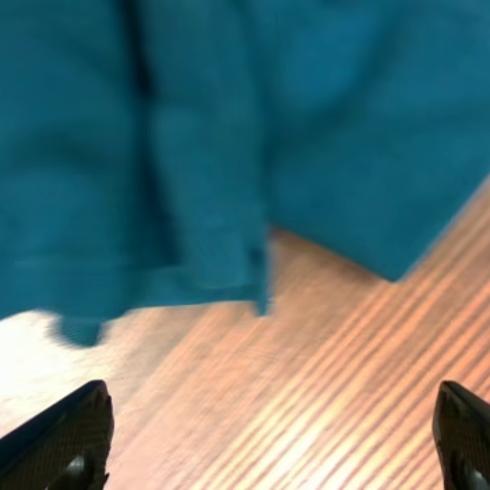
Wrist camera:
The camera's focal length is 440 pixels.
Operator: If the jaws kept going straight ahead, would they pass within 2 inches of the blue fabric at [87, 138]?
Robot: Nope.
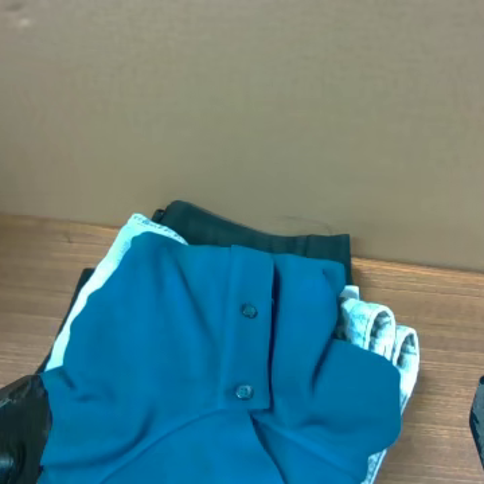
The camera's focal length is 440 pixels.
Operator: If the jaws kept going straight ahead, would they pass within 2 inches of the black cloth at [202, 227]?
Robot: Nope.
